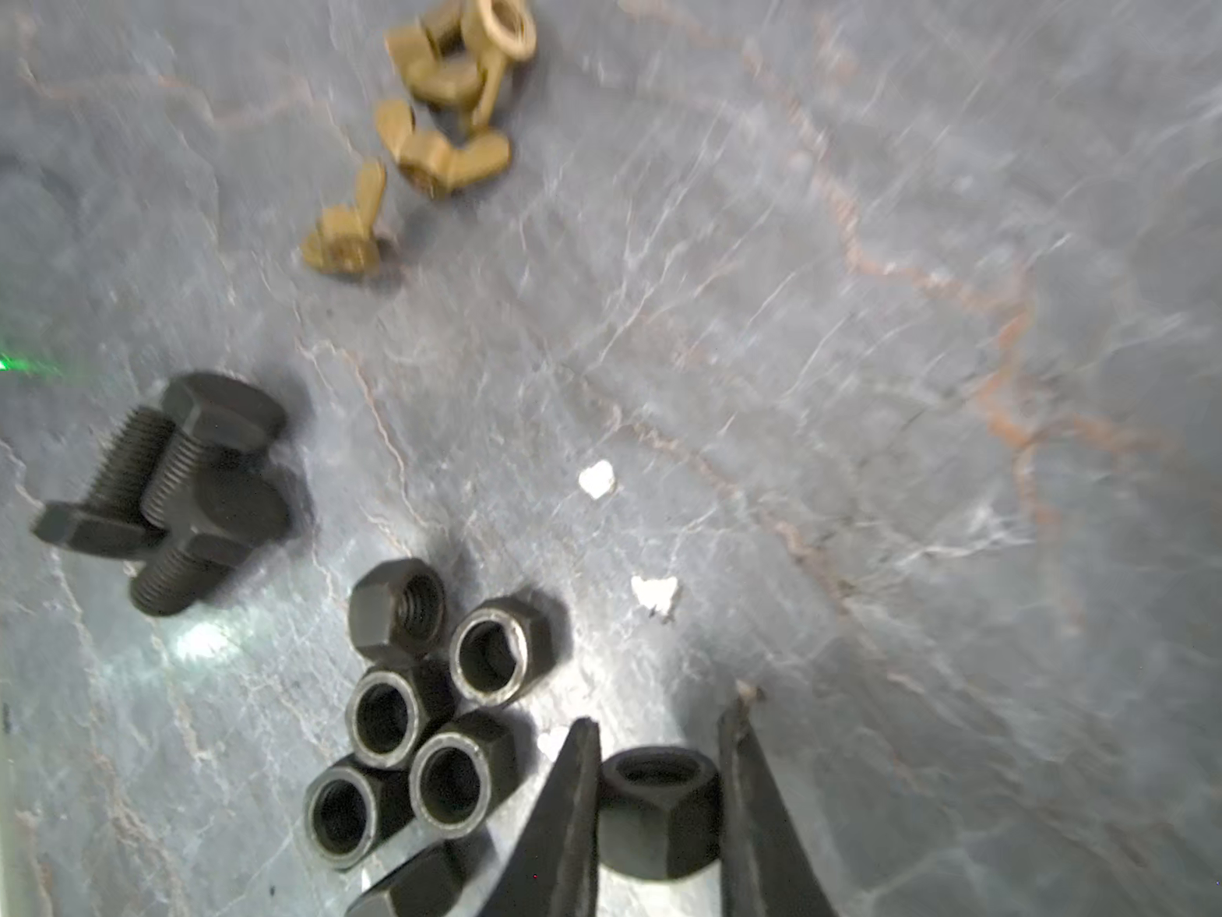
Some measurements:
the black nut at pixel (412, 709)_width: 2.5 cm
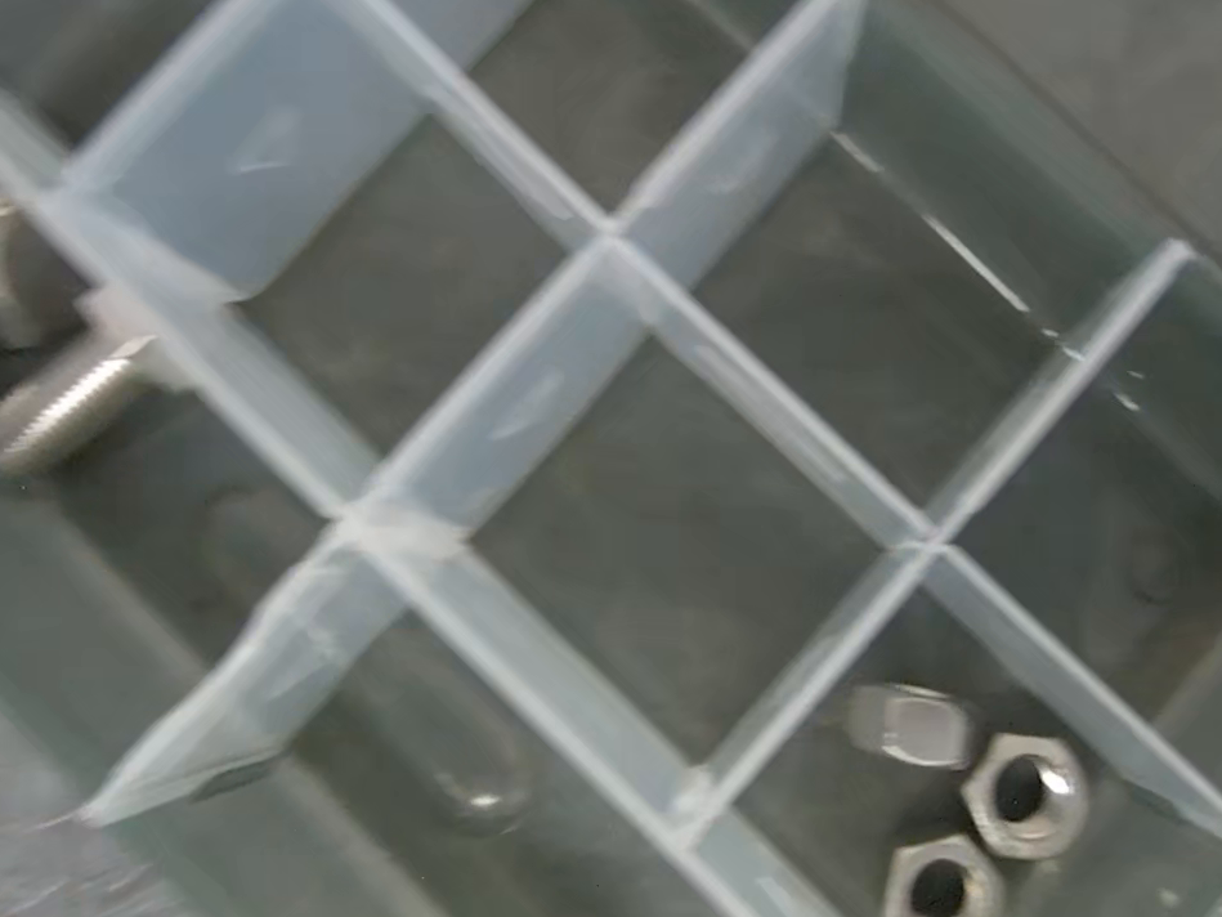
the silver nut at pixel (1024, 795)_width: 2.7 cm
